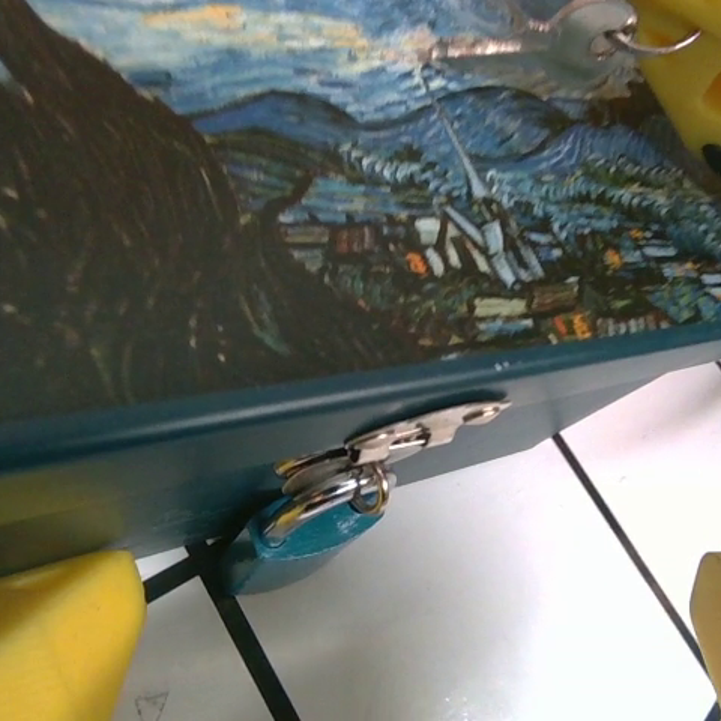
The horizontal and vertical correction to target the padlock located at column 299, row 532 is 0.7 in left and 0.3 in up.
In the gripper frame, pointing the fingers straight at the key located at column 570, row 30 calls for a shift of 0.9 in right and 3.1 in up.
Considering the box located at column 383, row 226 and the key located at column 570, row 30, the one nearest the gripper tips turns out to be the box.
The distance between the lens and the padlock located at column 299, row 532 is 3.7 in.
